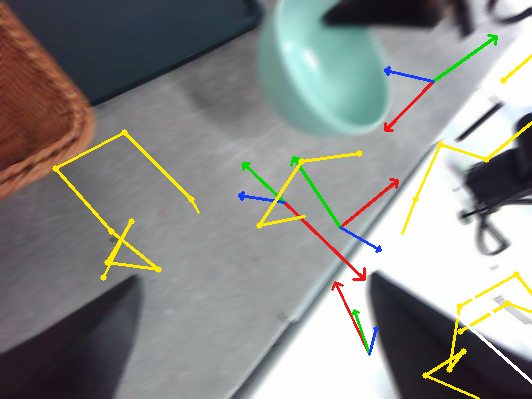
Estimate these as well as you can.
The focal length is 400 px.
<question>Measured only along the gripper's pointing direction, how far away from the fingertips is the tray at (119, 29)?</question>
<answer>31.5 cm forward.</answer>
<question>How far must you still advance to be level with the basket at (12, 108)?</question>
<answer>Looks like 20.3 cm.</answer>
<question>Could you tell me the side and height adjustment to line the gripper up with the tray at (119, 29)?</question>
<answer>13.4 cm to the left and 7.9 cm up to line up with the tray at (119, 29).</answer>
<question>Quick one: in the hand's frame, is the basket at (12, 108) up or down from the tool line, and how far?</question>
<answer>Target offset 2.0 cm up.</answer>
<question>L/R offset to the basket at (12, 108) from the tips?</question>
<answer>From here, 18.7 cm to the left.</answer>
